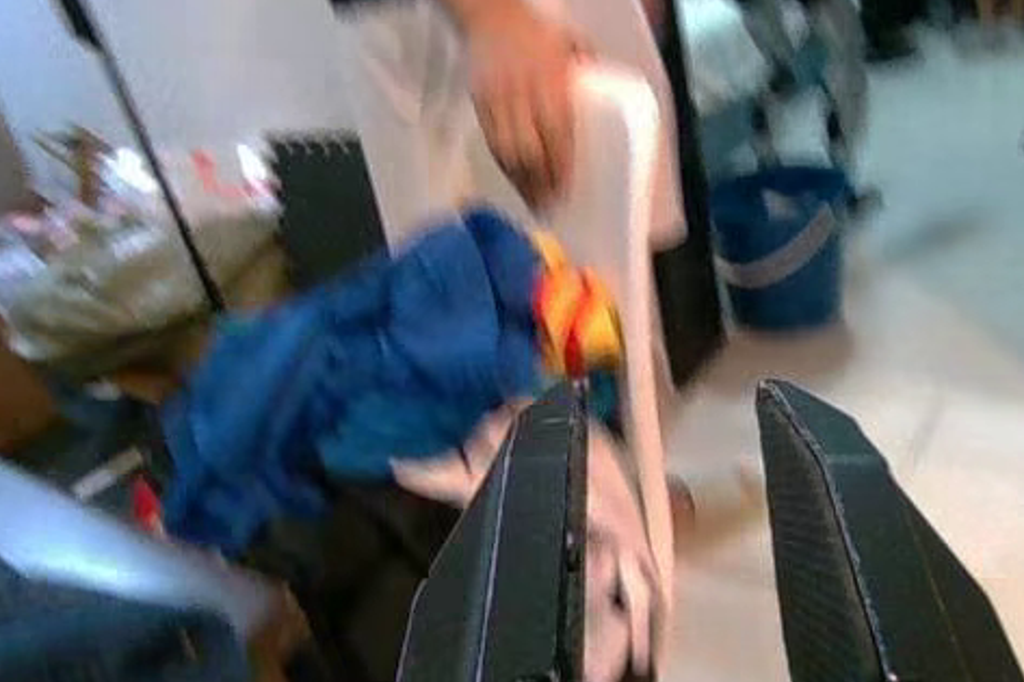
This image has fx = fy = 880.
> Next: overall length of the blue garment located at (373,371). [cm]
approximately 22.5 cm
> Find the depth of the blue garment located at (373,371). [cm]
approximately 50.3 cm
